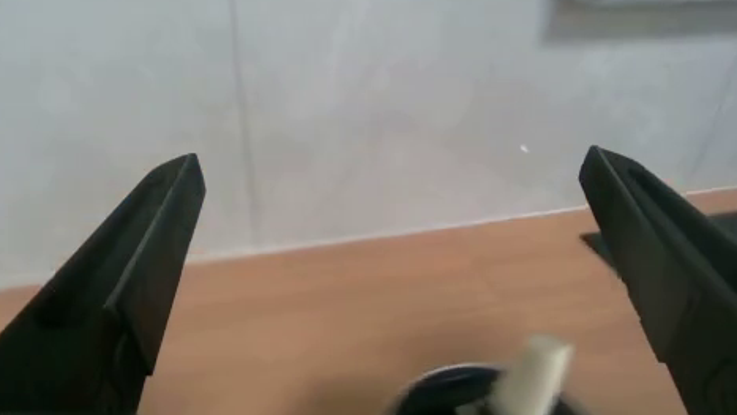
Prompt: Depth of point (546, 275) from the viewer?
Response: About 79.3 cm from the camera.

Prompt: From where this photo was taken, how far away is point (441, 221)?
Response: The camera is 89.1 cm from point (441, 221).

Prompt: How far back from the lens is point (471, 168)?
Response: Roughly 84.8 cm.

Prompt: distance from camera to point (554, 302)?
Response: 74.0 cm, roughly.

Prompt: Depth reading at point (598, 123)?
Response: It's 87.3 cm away.

